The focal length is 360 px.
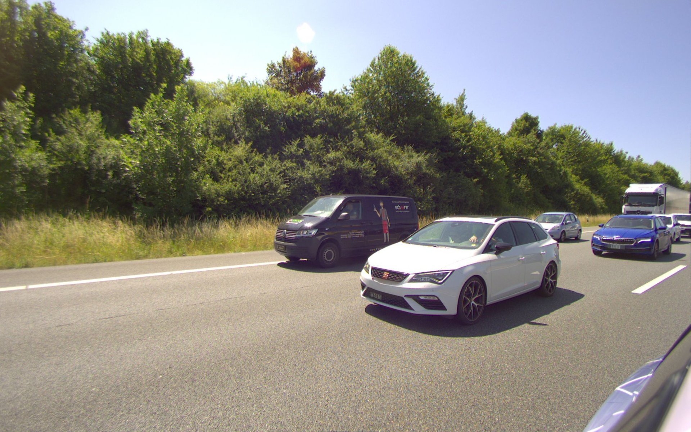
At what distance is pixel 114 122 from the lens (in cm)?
1824

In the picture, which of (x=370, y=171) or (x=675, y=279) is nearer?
(x=675, y=279)

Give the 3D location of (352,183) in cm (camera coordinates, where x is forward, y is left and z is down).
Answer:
(2180, -73, -164)

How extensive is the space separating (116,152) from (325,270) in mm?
13169

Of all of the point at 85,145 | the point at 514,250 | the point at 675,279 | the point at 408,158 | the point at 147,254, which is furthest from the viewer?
the point at 408,158

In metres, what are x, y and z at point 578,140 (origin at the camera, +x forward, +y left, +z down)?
(56.65, -37.61, -10.86)

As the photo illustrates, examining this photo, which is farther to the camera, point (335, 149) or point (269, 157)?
point (335, 149)

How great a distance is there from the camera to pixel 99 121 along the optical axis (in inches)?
675

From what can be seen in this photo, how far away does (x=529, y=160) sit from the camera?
4347 centimetres

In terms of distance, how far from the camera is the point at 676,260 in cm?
1146

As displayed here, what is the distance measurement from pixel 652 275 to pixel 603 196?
170 feet

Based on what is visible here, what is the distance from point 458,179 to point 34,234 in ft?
87.5

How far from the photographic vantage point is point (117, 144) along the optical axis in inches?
619

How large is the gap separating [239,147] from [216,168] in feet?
7.11

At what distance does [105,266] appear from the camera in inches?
366

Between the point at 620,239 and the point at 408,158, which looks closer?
the point at 620,239

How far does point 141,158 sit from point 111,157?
2715 mm

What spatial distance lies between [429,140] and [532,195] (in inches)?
770

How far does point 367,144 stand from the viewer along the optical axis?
24118 mm

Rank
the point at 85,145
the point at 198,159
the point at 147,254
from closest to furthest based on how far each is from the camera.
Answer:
the point at 147,254 < the point at 85,145 < the point at 198,159

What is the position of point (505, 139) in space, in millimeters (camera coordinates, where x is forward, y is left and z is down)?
(44831, -20684, -8691)

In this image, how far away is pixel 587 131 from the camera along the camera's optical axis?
58.5 metres

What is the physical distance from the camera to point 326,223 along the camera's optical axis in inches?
365
